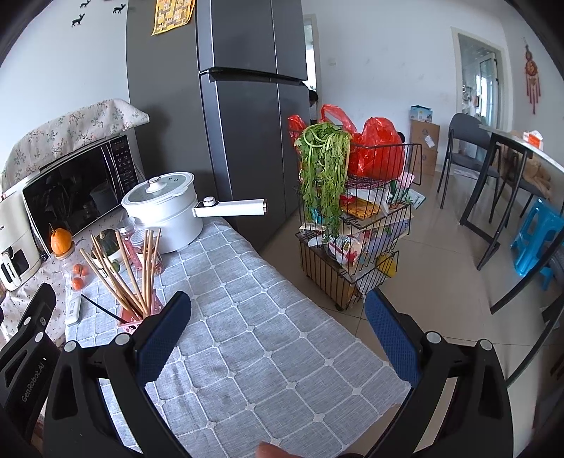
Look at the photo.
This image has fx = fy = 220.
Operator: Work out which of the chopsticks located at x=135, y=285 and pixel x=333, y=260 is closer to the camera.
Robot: the chopsticks located at x=135, y=285
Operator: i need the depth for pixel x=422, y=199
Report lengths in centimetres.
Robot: 53.6 centimetres
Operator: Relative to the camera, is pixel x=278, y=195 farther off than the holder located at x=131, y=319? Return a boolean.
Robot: true
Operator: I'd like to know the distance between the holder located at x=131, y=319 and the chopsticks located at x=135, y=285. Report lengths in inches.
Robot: 3.0 inches
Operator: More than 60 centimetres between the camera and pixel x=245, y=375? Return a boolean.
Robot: false
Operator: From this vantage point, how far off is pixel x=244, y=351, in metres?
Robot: 0.334 metres
